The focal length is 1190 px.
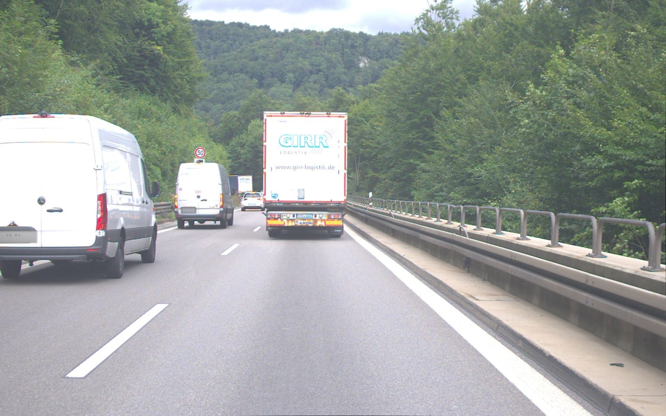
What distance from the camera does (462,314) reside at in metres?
14.7

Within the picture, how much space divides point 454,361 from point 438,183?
64.4 metres

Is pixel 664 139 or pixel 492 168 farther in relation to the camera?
pixel 492 168

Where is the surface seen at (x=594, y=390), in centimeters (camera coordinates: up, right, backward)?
(-137, 195, -880)

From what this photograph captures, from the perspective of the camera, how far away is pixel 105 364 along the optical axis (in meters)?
10.3

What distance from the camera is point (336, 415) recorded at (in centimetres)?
806

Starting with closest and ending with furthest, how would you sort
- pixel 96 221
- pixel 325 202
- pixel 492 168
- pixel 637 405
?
1. pixel 637 405
2. pixel 96 221
3. pixel 325 202
4. pixel 492 168

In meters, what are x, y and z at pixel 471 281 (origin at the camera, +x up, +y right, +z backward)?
(-1.19, 2.18, -18.32)

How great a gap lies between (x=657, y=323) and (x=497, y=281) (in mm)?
8833

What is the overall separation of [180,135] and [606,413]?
6511 centimetres

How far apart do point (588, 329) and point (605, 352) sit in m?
1.39

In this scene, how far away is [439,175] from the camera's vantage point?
7455 cm

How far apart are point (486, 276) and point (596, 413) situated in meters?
10.7

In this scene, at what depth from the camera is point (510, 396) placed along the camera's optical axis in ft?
29.4

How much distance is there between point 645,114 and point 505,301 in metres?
12.1

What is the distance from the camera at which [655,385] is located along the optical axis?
28.7 feet

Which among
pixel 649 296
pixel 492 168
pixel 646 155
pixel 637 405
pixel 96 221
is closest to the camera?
pixel 637 405

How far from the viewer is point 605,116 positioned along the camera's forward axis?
2885 cm

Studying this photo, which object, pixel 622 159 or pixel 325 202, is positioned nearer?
pixel 622 159

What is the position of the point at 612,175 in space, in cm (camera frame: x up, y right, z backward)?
(65, 660, -2787)

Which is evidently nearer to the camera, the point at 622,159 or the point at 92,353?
the point at 92,353

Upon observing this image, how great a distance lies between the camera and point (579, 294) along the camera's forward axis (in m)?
11.7

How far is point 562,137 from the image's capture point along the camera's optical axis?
31724 mm
